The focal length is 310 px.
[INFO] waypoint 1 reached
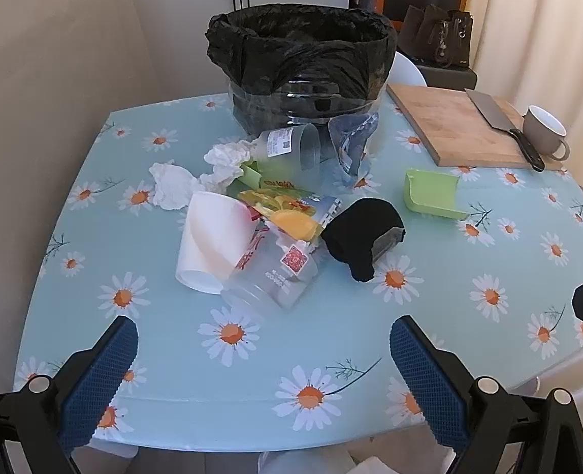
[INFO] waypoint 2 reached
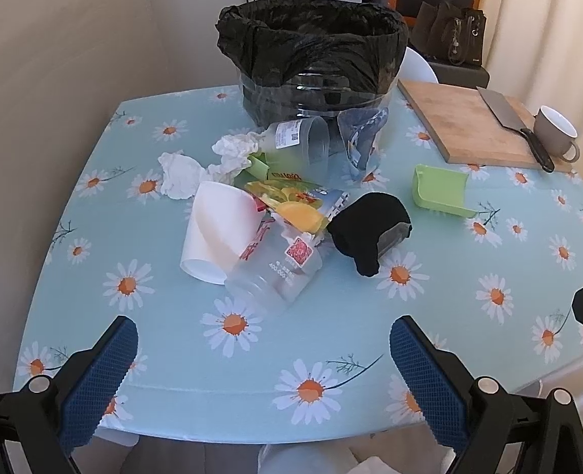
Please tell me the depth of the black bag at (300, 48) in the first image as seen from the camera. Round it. 29 cm
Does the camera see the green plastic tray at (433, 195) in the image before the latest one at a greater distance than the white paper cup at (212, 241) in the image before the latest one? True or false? true
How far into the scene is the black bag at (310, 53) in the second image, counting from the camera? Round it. 30 cm
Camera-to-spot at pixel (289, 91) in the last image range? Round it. 35 cm
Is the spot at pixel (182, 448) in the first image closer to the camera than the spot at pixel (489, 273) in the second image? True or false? true
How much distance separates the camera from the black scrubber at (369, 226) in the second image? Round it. 31 cm
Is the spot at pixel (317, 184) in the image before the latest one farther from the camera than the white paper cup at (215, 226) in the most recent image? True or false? true
